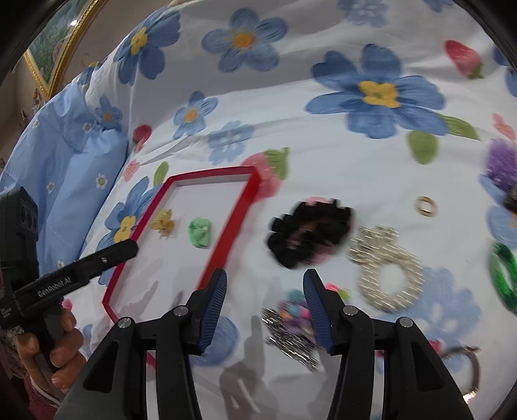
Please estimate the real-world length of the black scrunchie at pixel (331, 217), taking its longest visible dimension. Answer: 8.8 cm
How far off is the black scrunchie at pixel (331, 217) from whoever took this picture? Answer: 18.2 cm
